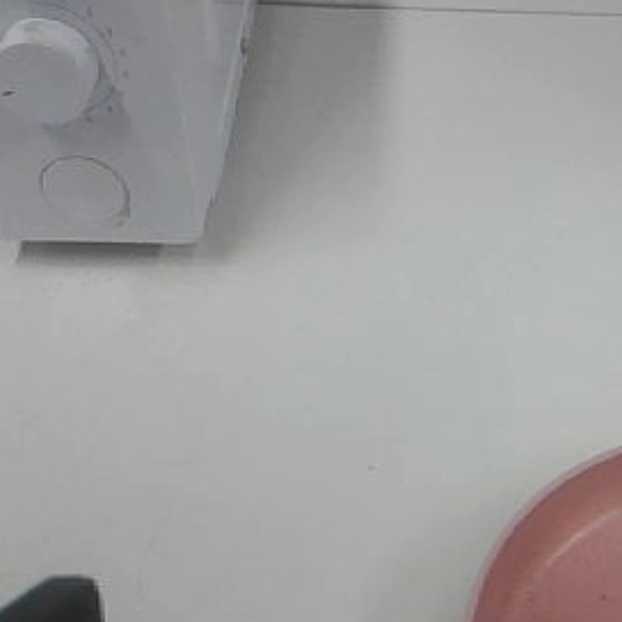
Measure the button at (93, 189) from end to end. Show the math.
Physical span ≈ 3.5 cm
Edges: (42, 189), (126, 189)
Span in pixels = 126 − 42 = 84 px
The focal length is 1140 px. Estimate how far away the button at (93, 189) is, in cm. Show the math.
Depth = focal length × physical span / span in pixels = 1140 × 3.5 / 84 = 47.5 cm
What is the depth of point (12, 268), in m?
0.51
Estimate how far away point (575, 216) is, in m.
0.56
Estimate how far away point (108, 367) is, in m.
0.47
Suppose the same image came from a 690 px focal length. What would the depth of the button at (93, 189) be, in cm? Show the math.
Depth = focal length × physical span / span in pixels = 690 × 3.5 / 84 = 28.8 cm
